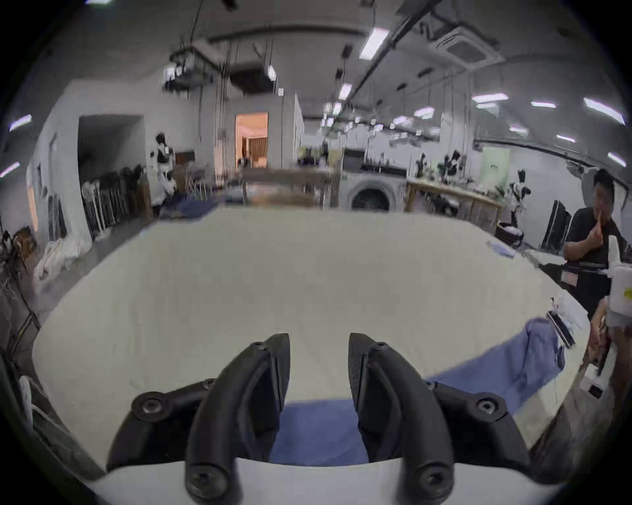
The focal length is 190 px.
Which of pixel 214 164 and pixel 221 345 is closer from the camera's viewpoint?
pixel 221 345

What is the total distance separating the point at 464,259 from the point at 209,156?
6324 mm

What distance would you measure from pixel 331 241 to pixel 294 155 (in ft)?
20.142

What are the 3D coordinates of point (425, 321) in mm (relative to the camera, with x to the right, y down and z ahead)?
(219, 136, 318)

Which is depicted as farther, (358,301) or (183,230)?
(183,230)

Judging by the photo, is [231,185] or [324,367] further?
[231,185]

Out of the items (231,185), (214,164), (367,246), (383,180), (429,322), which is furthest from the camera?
(214,164)

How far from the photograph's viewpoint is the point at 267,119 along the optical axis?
4.918m

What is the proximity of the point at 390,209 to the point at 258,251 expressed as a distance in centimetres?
135.9

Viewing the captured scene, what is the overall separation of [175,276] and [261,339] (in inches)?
11.97

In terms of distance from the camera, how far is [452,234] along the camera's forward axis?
2.638ft

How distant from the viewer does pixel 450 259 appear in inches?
21.91

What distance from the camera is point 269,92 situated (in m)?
4.416

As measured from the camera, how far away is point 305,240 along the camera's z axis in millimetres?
625

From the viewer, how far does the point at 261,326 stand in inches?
11.75

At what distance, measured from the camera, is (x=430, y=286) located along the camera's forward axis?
0.420 metres

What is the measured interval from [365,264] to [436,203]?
14.182ft

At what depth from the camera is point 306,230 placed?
27.96 inches

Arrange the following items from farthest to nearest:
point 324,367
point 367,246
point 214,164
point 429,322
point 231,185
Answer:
point 214,164
point 231,185
point 367,246
point 429,322
point 324,367

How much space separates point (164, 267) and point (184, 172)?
4.404 m

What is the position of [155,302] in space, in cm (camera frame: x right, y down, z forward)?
(-35.1, 10.9, 30.2)

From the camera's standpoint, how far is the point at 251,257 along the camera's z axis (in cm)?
50.2

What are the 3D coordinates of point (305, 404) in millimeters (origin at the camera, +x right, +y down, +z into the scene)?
(-13, 192, 188)
